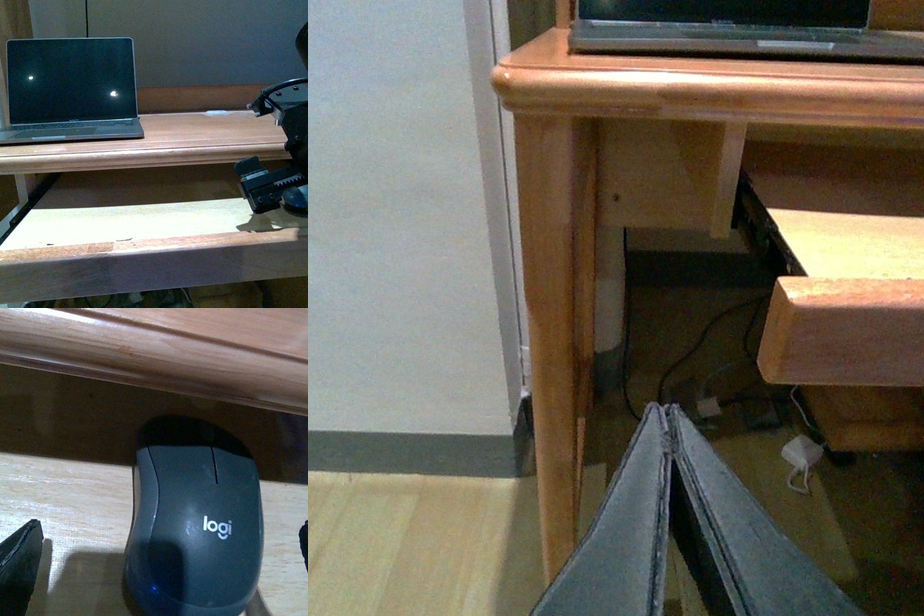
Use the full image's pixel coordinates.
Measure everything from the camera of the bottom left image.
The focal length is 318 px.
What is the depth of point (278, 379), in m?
0.089
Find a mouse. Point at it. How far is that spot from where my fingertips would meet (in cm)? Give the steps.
Where the fingertips would meet: at (167, 532), depth ≈ 10.0 cm
Mouse: at (194, 530), depth ≈ 11.5 cm
Forward = object depth - fingertip depth = 11.5 - 10.0 = 1.5 cm
Right of the fingertips ≈ 1.1 cm
Down from the fingertips ≈ 0.3 cm
Distance = √(forward² + right² + down²) = √(1.5² + 1.1² + 0.3²) = 1.9 cm
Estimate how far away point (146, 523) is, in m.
0.118
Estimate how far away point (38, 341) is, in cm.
7.8
